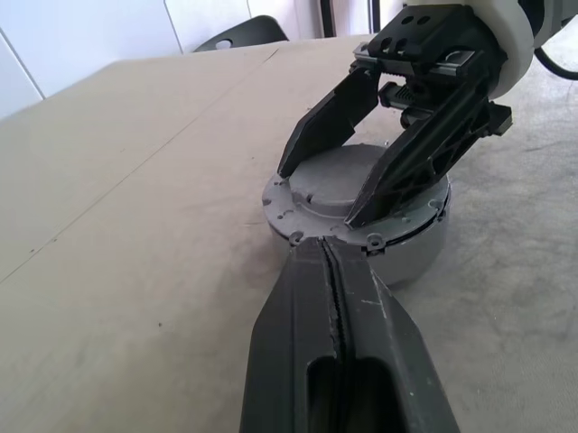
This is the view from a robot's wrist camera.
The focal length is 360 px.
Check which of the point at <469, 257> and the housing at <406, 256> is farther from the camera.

point at <469, 257>

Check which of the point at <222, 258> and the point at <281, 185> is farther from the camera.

point at <222, 258>

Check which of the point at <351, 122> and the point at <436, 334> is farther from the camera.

point at <351, 122>

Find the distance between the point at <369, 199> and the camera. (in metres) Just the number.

0.135

